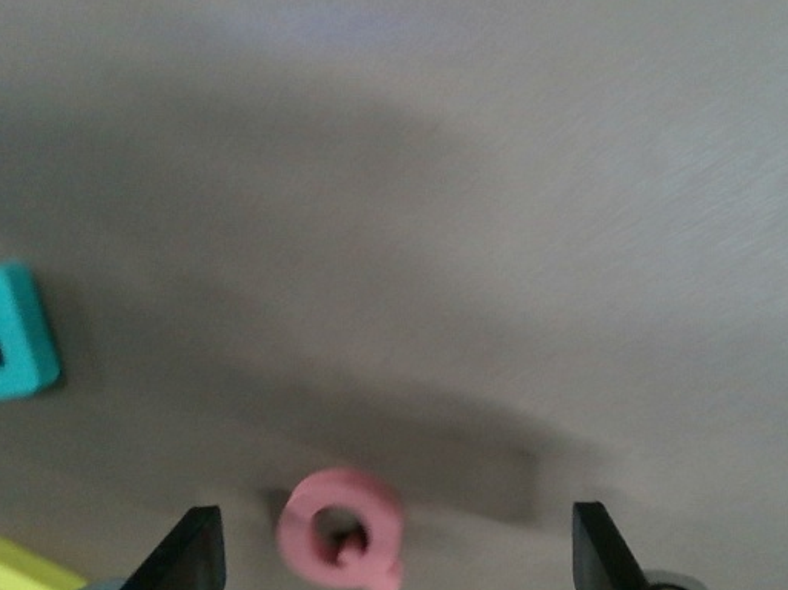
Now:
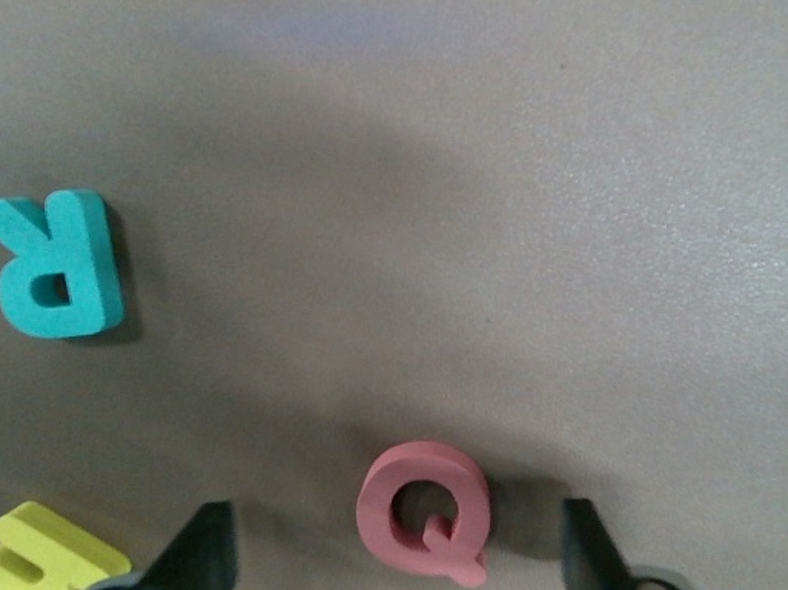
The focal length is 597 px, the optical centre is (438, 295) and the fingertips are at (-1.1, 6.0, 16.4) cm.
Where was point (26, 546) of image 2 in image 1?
out of view
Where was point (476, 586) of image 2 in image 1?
out of view
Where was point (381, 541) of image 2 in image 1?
[301, 559]
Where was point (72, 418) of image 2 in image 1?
[23, 464]
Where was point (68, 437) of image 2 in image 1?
[21, 480]
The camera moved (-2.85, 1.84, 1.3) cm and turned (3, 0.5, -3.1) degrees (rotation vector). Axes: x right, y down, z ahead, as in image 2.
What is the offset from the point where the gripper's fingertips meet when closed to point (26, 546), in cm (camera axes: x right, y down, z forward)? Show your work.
Match in image 1: out of view, so can't triangulate
Depth ≈ 15.0 cm
Right of the camera ≈ -10.5 cm
Down from the camera ≈ 6.4 cm
From the fingertips = (right, down, depth) - fingertips = (-10.5, 6.4, 15.0) - (-1.1, 6.0, 16.4) = (-9.4, 0.4, -1.4) cm
Between the fingers? no
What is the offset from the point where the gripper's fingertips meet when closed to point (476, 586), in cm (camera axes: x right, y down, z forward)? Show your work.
Match in image 1: out of view, so can't triangulate
Depth ≈ 14.6 cm
Right of the camera = (x - centre x) × depth / focal length = (476 - 438) × 14.6 / 597 = 0.9 cm
Down from the camera = (y - centre y) × depth / focal length = (586 - 295) × 14.6 / 597 = 7.1 cm
From the fingertips = (right, down, depth) - fingertips = (0.9, 7.1, 14.6) - (-1.1, 6.0, 16.4) = (2.0, 1.1, -1.8) cm
Between the fingers? maybe
